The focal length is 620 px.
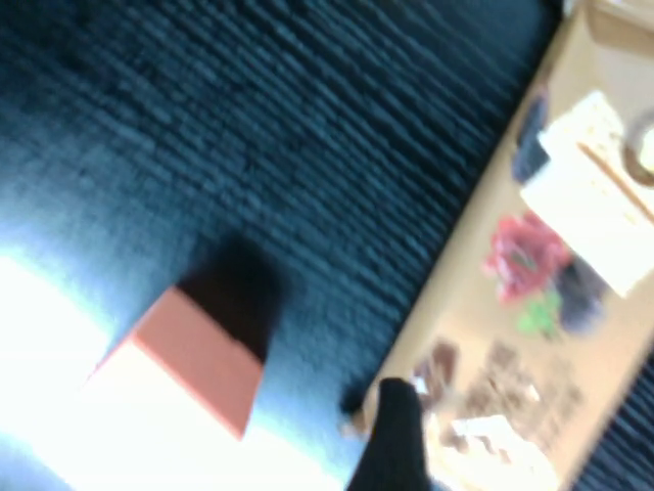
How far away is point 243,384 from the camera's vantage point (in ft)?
0.536

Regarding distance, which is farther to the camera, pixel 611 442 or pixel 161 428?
pixel 611 442

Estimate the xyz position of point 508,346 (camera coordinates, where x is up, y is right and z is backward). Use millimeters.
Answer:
(-24, 50, -169)

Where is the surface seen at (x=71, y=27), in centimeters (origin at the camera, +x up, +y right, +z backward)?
(5.9, -6.5, -16.0)

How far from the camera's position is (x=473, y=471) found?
0.581ft

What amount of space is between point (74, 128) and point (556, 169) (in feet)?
0.414

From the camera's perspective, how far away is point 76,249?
174 mm

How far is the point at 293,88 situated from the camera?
0.529 ft

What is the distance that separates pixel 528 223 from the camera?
161mm

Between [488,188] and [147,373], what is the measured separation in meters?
0.097

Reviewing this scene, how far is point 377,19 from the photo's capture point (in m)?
0.157

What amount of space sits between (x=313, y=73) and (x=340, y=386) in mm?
88

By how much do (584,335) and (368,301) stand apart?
0.191ft

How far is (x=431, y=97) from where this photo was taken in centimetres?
16.1

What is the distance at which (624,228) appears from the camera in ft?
0.528

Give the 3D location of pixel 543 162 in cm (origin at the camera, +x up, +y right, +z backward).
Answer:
(2.5, 5.5, -15.8)

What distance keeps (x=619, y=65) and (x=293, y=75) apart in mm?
80

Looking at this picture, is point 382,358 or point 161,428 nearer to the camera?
point 161,428

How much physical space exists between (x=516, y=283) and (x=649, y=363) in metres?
0.048

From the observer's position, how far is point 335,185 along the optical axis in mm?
167
